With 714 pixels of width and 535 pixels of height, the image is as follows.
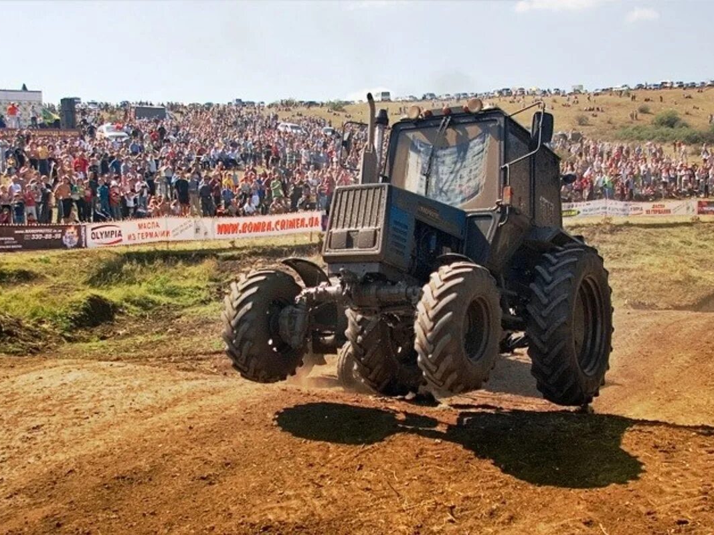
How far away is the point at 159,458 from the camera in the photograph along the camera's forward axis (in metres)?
7.16

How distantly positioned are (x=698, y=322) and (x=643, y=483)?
402 inches

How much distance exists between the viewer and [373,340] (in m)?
8.78

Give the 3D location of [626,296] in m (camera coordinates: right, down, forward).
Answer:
(6.88, 0.74, 21.28)

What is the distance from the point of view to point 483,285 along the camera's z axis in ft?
24.9

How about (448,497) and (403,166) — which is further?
(403,166)

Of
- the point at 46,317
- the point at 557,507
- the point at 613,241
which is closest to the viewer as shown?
the point at 557,507

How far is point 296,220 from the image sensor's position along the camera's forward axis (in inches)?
939

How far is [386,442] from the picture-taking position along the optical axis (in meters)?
7.38

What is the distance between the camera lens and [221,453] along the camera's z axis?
723cm

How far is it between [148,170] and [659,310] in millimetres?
15780

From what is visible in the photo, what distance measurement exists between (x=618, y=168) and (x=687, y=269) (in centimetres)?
1091

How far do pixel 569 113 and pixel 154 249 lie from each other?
55473 mm

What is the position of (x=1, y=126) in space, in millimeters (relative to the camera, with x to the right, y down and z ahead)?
(-15491, -6171, 36325)

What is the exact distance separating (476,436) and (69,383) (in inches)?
195

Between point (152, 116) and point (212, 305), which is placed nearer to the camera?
point (212, 305)

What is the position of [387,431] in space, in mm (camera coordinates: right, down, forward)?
(281, 1524, 7749)

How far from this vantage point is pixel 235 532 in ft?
19.1

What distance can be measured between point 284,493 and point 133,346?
8793 millimetres

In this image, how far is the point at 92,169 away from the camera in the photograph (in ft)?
79.1

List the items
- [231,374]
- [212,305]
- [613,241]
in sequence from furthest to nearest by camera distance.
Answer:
[613,241] → [212,305] → [231,374]

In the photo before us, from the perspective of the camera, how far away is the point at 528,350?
874cm

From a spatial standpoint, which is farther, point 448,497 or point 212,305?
point 212,305
